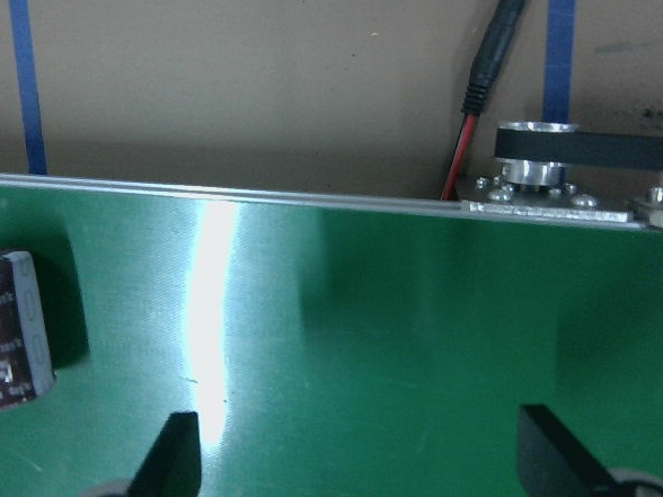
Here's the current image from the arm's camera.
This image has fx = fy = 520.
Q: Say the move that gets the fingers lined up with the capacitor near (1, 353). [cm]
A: Approximately 12.2 cm left and 1.3 cm up.
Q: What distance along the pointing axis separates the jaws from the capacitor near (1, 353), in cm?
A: Around 2.3 cm forward.
